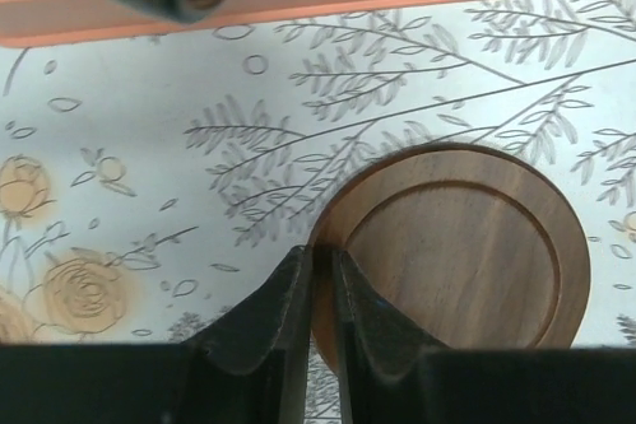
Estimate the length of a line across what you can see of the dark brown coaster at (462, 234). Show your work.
Actual size ≈ 8.4 cm
Edge pixels: (372, 167), (578, 325)
Apparent size = √((578 − 372)² + (325 − 167)²) = 260 px
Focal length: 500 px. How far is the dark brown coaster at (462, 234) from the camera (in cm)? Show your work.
Depth = focal length × actual size ÷ apparent size = 500 × 8.4 ÷ 260 = 16.2 cm
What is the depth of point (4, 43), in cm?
14.5
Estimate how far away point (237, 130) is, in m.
0.151
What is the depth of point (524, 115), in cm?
14.9
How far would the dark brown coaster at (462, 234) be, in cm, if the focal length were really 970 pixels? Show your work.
Depth = focal length × actual size ÷ apparent size = 970 × 8.4 ÷ 260 = 31.3 cm
